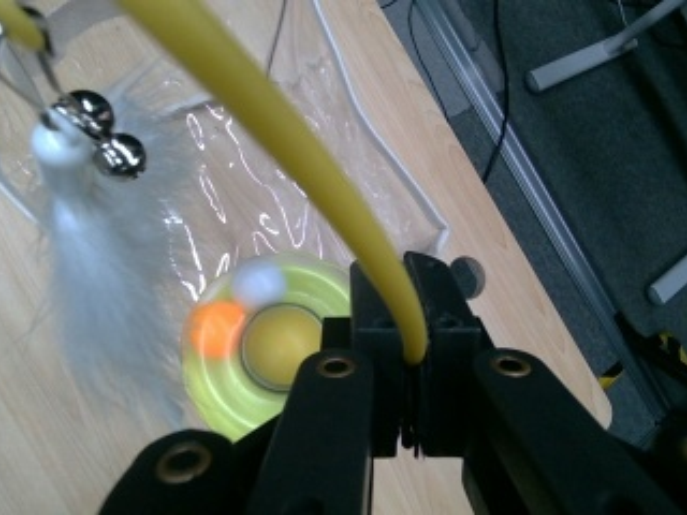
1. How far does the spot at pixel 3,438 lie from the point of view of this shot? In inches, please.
15.1 in.
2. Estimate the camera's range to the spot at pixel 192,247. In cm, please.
45.1 cm.
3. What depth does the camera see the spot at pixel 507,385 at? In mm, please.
68 mm.
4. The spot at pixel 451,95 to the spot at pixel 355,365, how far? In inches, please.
56.4 in.
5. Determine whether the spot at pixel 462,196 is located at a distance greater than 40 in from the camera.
Nope.
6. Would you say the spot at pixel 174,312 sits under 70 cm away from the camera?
Yep.
